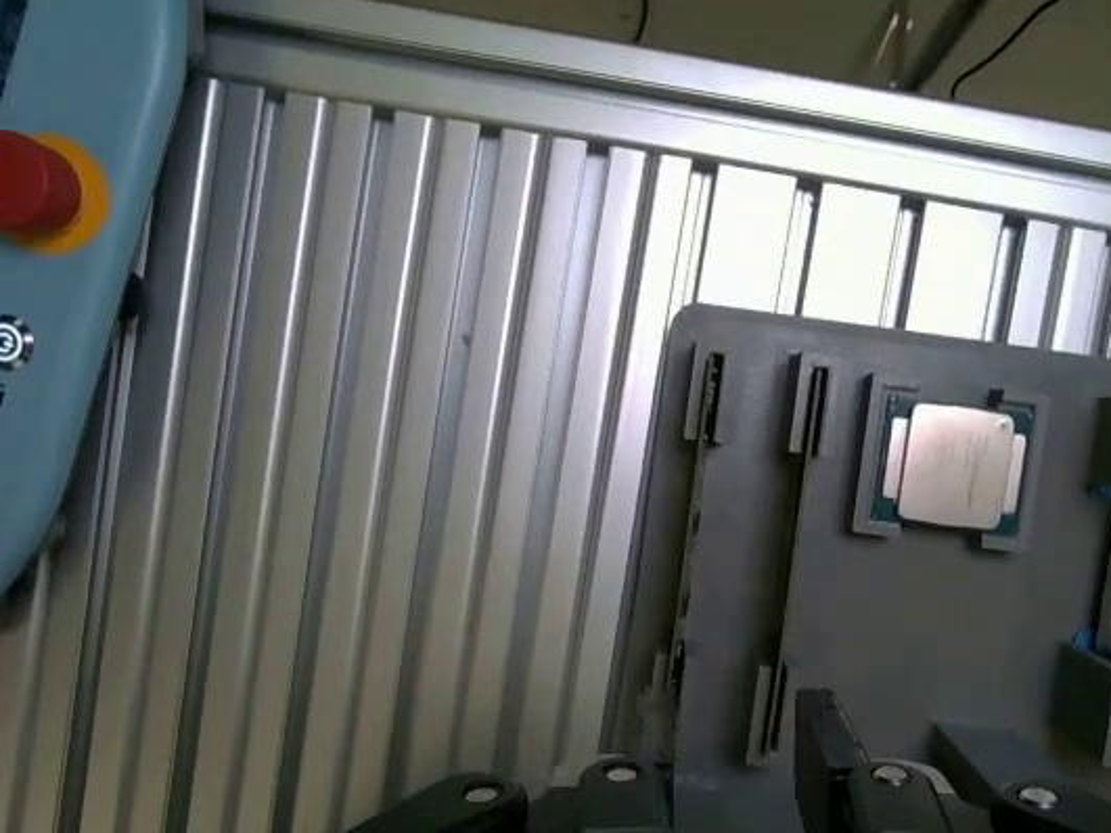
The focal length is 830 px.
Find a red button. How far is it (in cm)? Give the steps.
Position in the image: (38, 183)
Edge pixels: (40, 143), (40, 231)
Size in the image = 231 − 143 = 88 px
Real size ≈ 2.6 cm
Distance = focal length × real size ÷ size in the image = 830 × 2.6 ÷ 88 = 24.5 cm
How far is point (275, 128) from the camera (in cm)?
30.8
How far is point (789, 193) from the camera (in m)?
0.310
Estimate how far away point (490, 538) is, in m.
0.314
